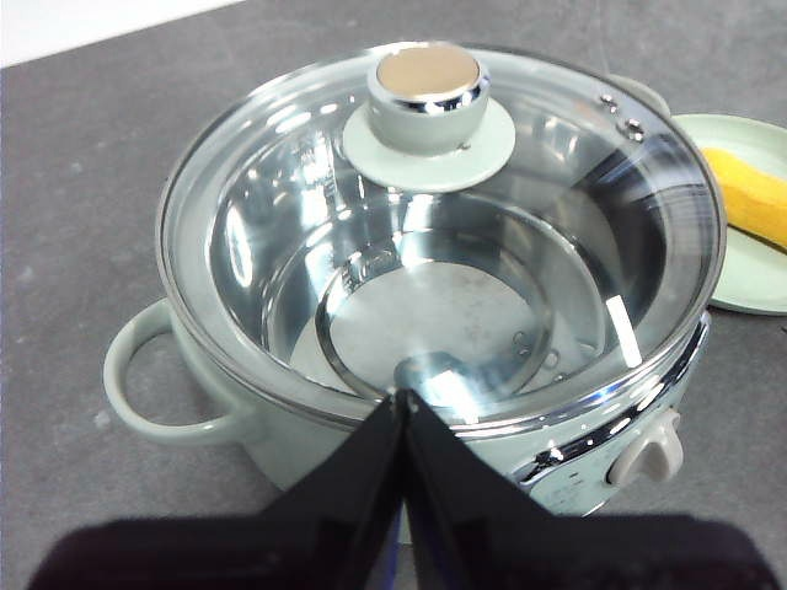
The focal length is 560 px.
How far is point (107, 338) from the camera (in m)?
0.38
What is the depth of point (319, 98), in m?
0.31
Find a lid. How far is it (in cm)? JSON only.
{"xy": [476, 228], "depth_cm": 36.3}
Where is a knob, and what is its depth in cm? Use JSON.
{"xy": [654, 455], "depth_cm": 22.6}
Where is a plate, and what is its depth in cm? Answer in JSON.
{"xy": [753, 282], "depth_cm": 38.2}
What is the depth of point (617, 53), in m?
0.58
